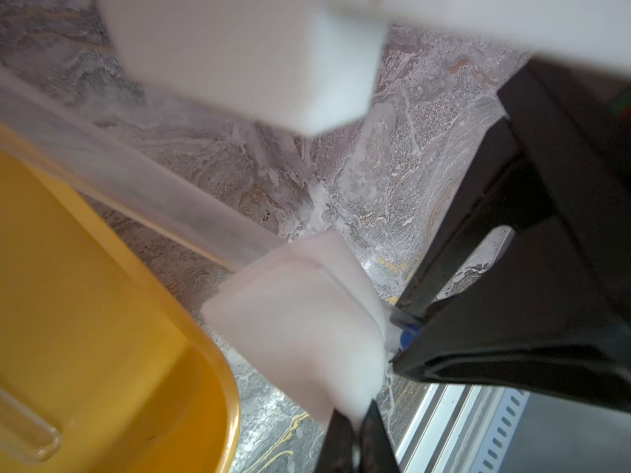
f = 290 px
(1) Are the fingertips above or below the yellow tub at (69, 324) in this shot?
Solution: below
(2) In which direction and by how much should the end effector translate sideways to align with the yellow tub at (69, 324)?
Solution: left: 0.148 m
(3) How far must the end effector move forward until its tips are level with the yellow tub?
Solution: 0.053 m
